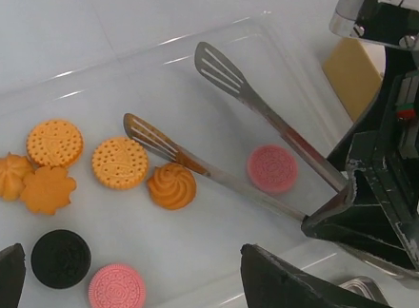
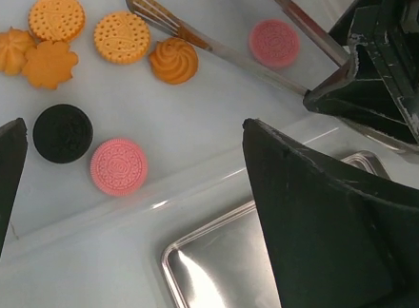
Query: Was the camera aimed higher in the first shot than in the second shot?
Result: yes
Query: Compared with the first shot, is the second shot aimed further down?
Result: yes
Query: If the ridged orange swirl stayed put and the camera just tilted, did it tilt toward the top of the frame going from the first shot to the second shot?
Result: no
